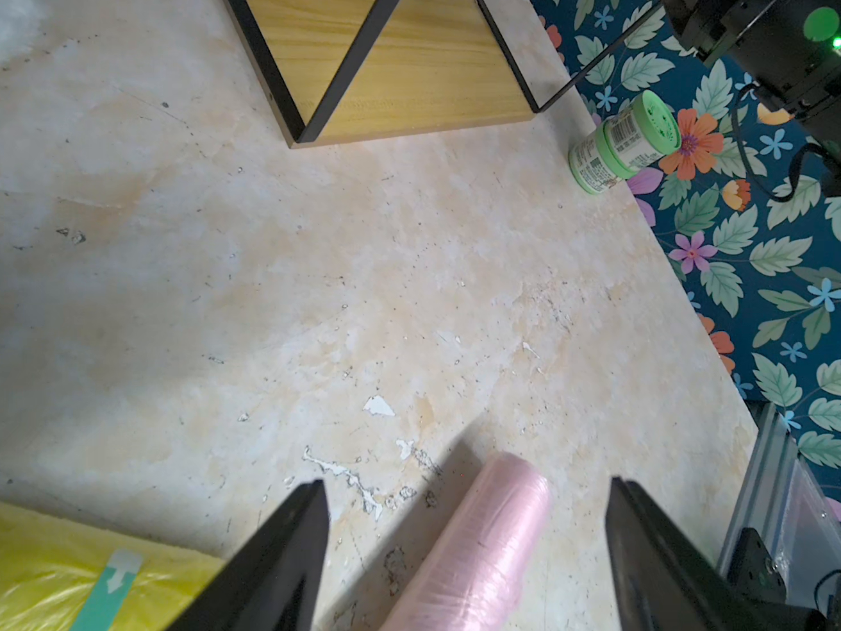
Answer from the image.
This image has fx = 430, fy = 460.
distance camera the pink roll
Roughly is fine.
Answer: Approximately 23 cm.
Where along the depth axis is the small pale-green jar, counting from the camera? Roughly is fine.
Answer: Approximately 46 cm.
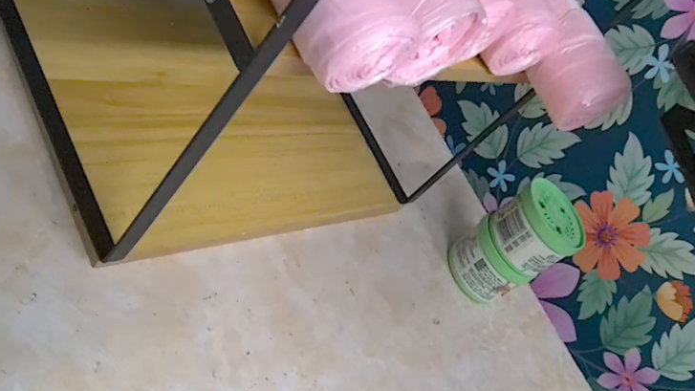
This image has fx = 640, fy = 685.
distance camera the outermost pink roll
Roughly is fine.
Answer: Approximately 42 cm.
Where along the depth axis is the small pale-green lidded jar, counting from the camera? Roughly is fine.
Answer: Approximately 54 cm.
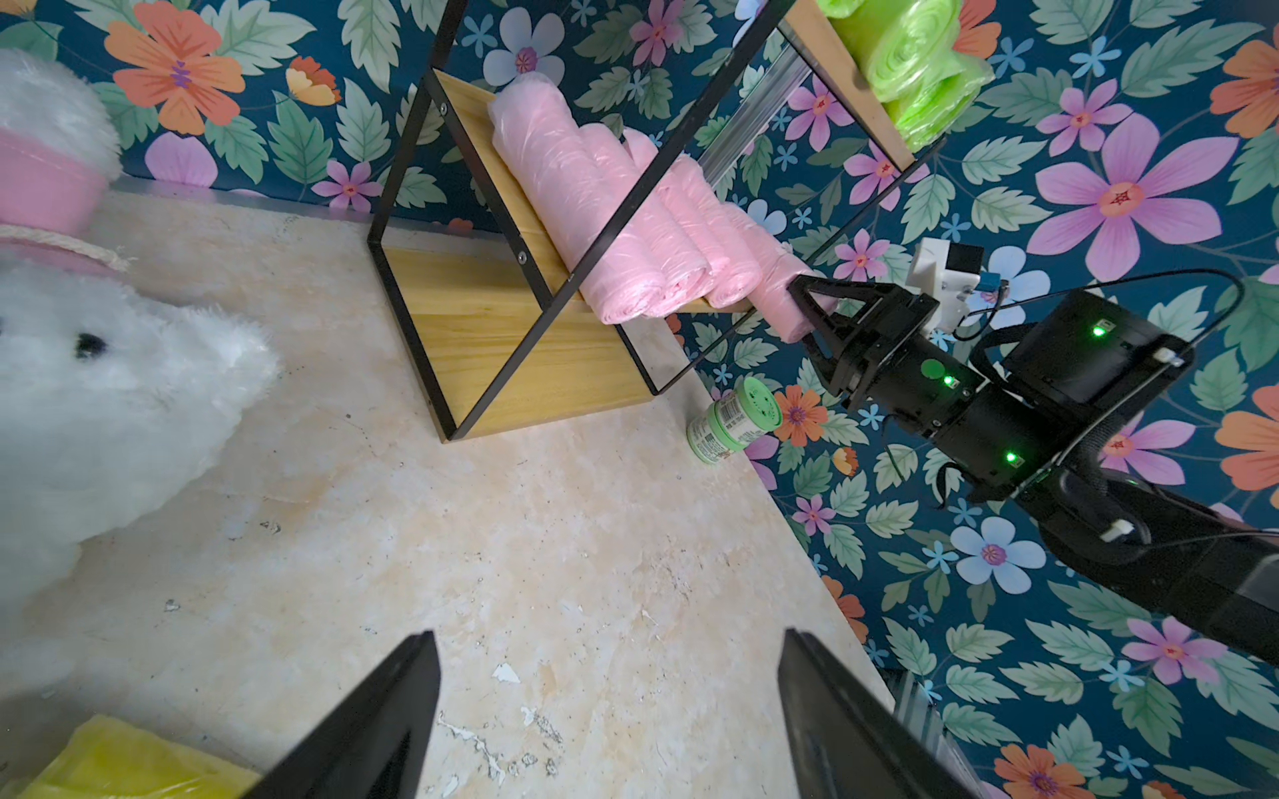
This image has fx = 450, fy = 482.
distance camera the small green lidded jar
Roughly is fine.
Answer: Approximately 55 cm.
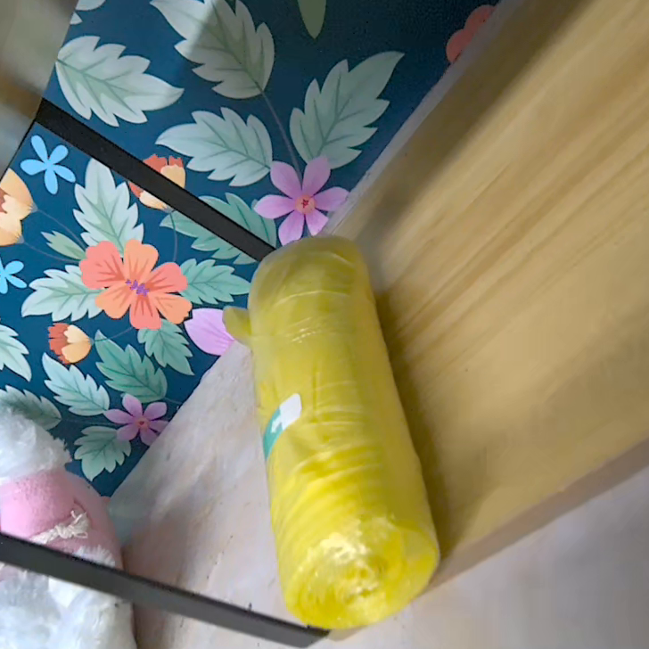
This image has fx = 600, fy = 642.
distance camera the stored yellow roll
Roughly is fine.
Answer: Approximately 17 cm.
